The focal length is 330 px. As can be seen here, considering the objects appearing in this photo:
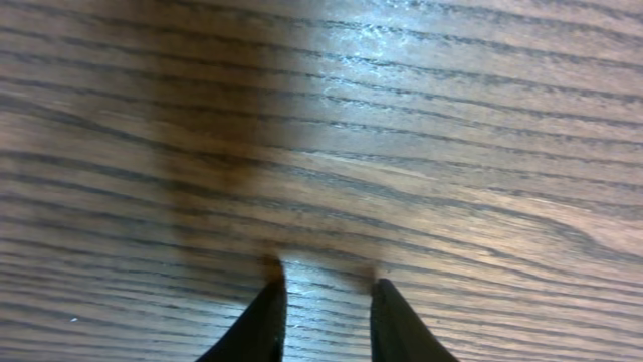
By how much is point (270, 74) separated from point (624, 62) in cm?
9.8

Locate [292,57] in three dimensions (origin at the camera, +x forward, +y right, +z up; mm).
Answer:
(77, -7, 29)

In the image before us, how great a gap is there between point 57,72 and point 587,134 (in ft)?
0.457

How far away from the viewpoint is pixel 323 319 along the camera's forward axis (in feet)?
0.336

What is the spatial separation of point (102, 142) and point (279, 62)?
46 mm

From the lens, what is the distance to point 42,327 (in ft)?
0.289

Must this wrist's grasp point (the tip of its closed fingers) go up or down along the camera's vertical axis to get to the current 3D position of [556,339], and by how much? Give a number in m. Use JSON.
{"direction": "down", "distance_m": 0.026}

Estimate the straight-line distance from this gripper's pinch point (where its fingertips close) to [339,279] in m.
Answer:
0.008

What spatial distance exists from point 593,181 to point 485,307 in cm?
5.3

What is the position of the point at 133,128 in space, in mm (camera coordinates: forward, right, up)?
(76, -44, 13)

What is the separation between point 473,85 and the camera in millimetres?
86

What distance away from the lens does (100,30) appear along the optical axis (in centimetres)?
6.9

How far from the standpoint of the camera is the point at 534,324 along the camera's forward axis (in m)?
0.118

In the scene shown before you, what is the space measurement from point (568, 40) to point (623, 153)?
0.140 feet

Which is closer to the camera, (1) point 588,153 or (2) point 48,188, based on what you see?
(2) point 48,188

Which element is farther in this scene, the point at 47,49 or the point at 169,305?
the point at 169,305

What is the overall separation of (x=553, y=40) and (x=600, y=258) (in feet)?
0.260

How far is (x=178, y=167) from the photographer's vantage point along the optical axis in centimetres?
8.1

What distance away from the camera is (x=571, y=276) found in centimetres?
11.4

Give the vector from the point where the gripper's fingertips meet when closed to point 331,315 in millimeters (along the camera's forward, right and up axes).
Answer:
(7, 4, -8)

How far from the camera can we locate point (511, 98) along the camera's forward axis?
89mm

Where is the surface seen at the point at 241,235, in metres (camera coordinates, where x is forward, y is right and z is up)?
(0.089, -0.022, -0.015)

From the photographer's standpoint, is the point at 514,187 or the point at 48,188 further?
the point at 514,187

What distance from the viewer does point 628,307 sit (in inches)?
4.86

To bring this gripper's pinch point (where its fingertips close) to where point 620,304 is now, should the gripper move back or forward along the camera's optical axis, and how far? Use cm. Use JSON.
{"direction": "forward", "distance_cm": 2.7}
